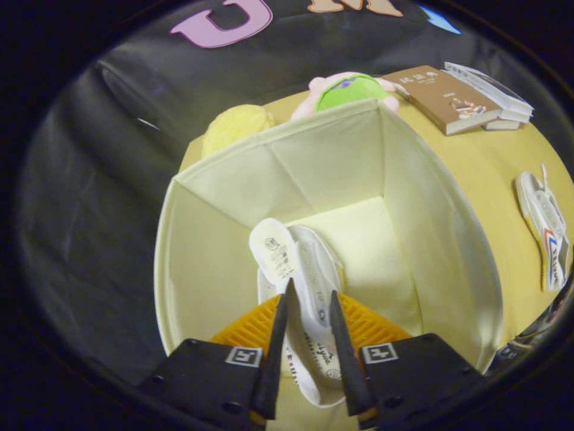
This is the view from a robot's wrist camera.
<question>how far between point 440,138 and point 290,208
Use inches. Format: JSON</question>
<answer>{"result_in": 12.6}</answer>
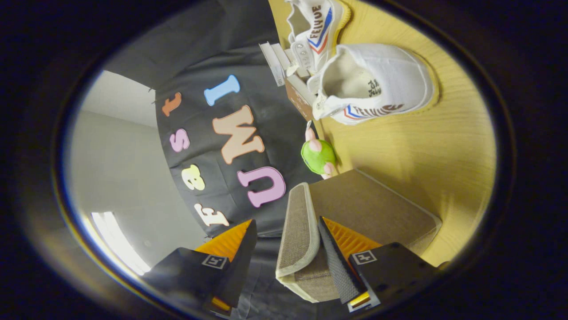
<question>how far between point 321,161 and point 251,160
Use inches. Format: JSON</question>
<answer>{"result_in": 24.3}</answer>
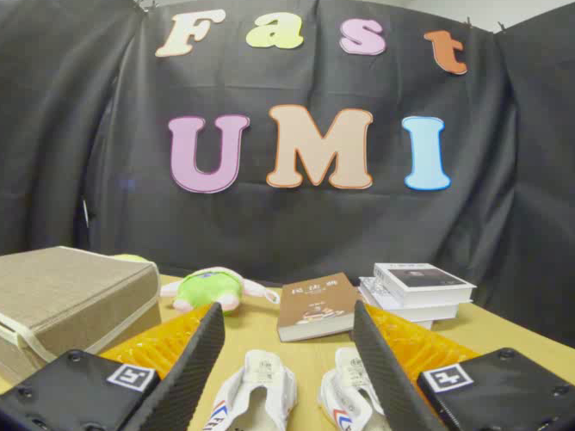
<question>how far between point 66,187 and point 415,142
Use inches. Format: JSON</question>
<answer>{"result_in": 53.5}</answer>
